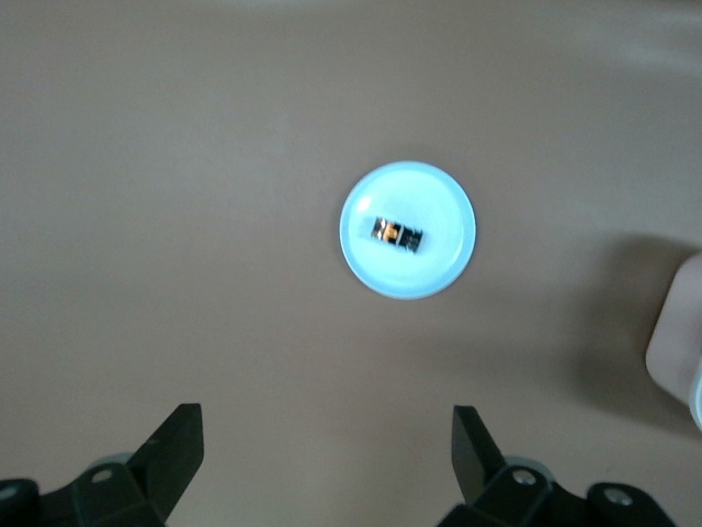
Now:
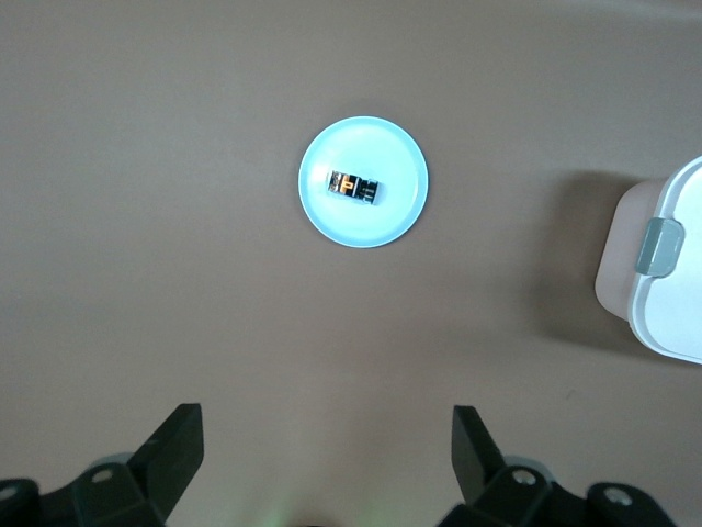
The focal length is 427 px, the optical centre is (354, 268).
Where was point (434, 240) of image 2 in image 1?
[477, 295]
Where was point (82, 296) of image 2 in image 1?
[109, 322]
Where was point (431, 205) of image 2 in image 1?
[476, 259]
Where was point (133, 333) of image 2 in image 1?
[157, 364]
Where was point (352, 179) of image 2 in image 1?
[396, 227]
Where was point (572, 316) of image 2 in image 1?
[617, 386]
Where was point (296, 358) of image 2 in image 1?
[322, 404]
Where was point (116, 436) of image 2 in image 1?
hidden
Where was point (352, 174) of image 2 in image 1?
[397, 221]
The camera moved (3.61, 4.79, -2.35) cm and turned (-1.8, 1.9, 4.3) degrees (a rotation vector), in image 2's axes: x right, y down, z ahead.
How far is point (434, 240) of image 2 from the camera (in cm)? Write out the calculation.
Match in image 1: (477, 295)
Lens distortion: small
Corrected for the turn = (477, 295) rotated by (1.8, -1.9, -4.3) degrees = (463, 273)
Shift in y = 273 - 240 = 33 px
Pixels from centre = 273 - 268 = 5 px
Depth = (focal length × move down - pixels from centre × move ahead) / shift = (427 × 4.79 - 5 × (-2.35)) / 33 = (2045.33 - (-11.75)) / 33 = 2057.08 / 33 = 62.3 cm
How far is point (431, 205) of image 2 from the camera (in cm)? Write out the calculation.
Match in image 1: (476, 259)
Lens distortion: small
Corrected for the turn = (476, 259) rotated by (1.8, -1.9, -4.3) degrees = (459, 237)
Shift in y = 237 - 205 = 32 px
Pixels from centre = 237 - 268 = -31 px
Depth = (focal length × move down - pixels from centre × move ahead) / shift = (427 × 4.79 - (-31) × (-2.35)) / 32 = (2045.33 - 72.85) / 32 = 1972.48 / 32 = 61.6 cm
